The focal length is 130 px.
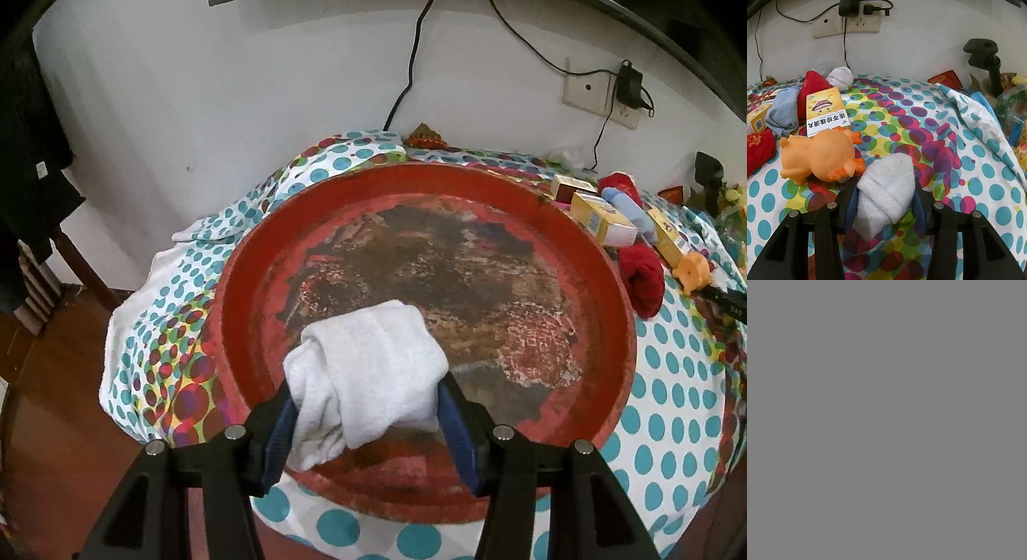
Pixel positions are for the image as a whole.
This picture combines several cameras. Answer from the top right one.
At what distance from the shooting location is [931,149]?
0.158m

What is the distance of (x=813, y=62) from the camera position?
10.90 inches

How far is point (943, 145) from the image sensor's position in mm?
146

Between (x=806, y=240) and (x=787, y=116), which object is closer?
(x=806, y=240)

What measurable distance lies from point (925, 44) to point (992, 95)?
20.5 centimetres

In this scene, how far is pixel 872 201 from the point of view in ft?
0.281

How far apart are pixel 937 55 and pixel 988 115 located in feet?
0.587

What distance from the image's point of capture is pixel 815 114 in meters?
0.140

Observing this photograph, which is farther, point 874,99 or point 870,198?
point 874,99

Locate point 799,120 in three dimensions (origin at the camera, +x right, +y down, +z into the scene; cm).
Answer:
(-13.4, -3.3, 17.2)

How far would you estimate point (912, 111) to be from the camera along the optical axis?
0.210 metres

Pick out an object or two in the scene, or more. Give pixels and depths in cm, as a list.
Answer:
- orange toy (819,155): 9.5 cm
- yellow medicine box (826,112): 14.4 cm
- grey-blue sock (782,112): 13.5 cm

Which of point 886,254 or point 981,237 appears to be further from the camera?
point 886,254

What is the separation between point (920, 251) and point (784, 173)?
0.137 m

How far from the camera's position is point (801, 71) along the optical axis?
0.295 meters

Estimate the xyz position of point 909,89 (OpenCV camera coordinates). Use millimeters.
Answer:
(48, -108, 265)

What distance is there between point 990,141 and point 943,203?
14.8cm

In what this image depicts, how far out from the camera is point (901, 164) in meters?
0.097
